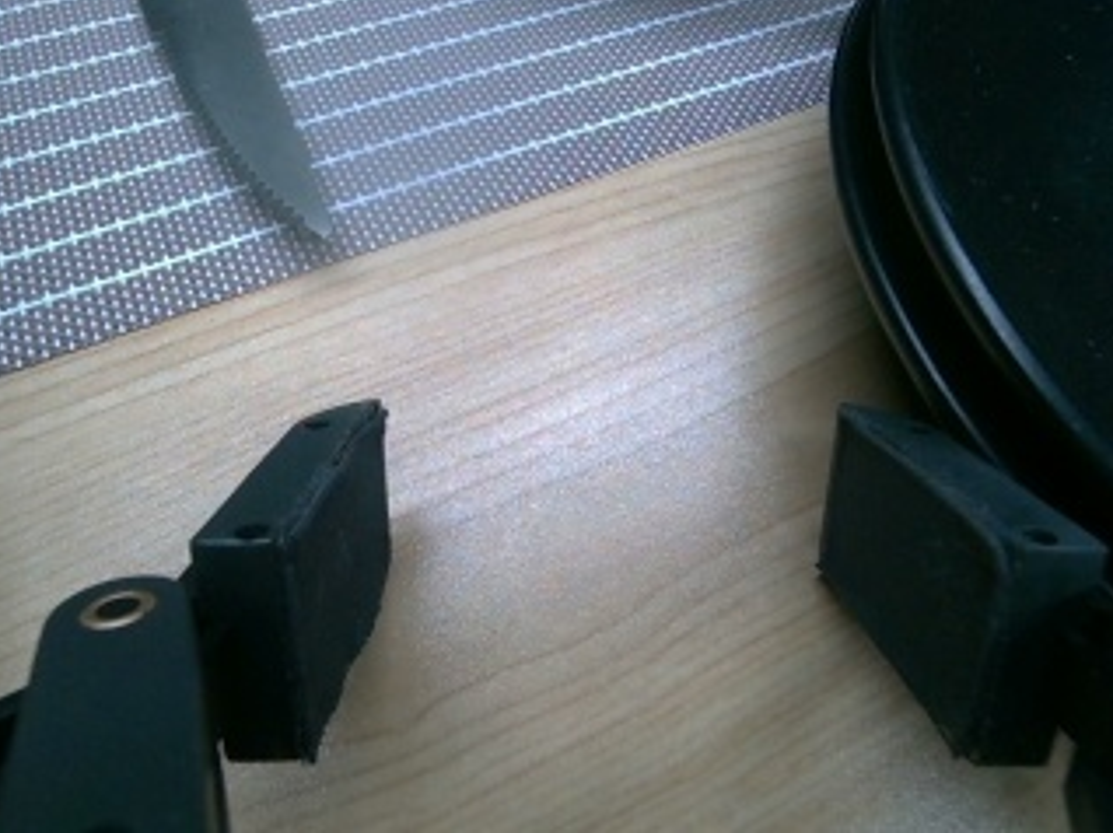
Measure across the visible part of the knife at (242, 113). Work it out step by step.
Real span ≈ 1.6 cm
Endpoints: (208, 129), (282, 97)
Span in pixels = sqrt((282 - 208)^2 + (129 - 97)^2) = 81 px
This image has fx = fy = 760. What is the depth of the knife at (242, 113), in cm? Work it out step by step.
Depth = focal length * real span / span in pixels = 760 * 1.6 / 81 = 15.0 cm
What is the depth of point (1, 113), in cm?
15.0
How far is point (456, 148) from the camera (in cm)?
14.7
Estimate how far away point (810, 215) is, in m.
0.141
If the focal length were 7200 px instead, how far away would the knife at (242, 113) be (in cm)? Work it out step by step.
Depth = focal length * real span / span in pixels = 7200 * 1.6 / 81 = 142.2 cm
